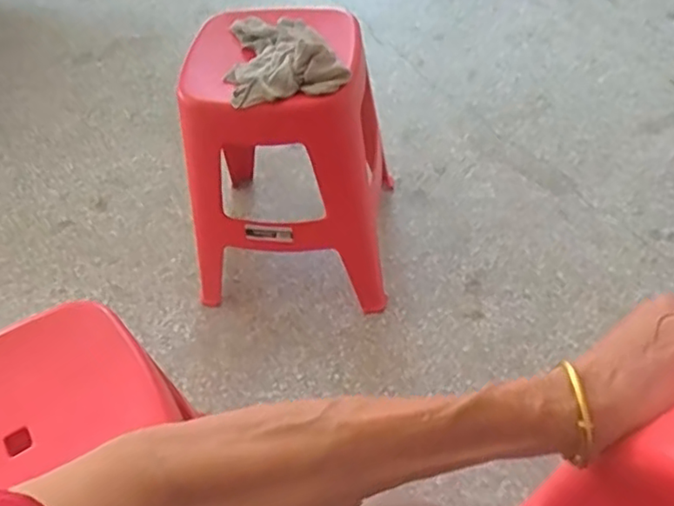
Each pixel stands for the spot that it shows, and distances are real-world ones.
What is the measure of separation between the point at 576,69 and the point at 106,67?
1.49 m

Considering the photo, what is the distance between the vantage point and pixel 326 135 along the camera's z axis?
1052mm

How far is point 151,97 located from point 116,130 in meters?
0.19

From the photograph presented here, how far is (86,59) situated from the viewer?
6.854ft

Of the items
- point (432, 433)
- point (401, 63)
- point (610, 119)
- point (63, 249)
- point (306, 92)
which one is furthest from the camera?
point (401, 63)

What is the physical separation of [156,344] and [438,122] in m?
0.93

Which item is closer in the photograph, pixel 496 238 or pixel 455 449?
pixel 455 449

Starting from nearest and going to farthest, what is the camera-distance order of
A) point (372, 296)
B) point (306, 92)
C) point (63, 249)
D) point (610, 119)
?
point (306, 92), point (372, 296), point (63, 249), point (610, 119)

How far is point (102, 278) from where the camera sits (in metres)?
1.48

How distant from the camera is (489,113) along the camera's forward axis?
1759 millimetres

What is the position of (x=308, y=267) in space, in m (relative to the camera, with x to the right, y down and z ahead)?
(-0.065, 0.031, 1.463)

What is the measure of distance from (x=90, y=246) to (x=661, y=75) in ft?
5.18

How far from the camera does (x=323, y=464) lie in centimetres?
32.7

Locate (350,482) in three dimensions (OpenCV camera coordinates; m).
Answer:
(0.007, 0.114, 0.333)

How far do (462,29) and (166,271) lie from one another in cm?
122.5

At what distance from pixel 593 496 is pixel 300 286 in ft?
3.50

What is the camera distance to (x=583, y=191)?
1527 millimetres

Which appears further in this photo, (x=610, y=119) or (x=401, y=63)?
(x=401, y=63)

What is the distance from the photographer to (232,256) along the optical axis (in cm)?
144.7

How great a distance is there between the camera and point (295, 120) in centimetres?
102.8

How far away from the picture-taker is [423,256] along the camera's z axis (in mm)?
1432

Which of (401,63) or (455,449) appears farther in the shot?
(401,63)

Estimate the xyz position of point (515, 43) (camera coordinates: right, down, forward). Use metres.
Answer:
(0.536, -0.633, 1.957)
